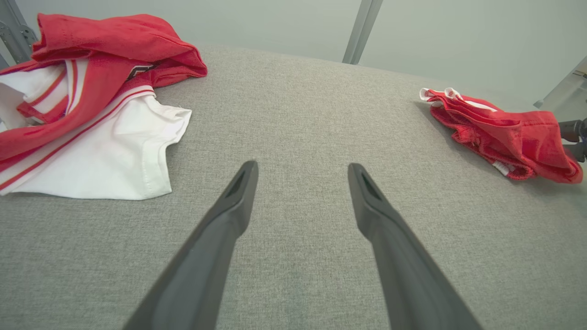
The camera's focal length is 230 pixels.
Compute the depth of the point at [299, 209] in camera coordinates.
18.8cm.
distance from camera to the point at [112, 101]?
21.2cm.
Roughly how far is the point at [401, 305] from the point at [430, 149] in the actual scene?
25.5cm.
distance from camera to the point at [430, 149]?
26.8cm.
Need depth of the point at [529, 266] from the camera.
20.0cm.
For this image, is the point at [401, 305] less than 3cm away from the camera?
Nope.
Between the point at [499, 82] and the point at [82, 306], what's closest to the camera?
The point at [82, 306].
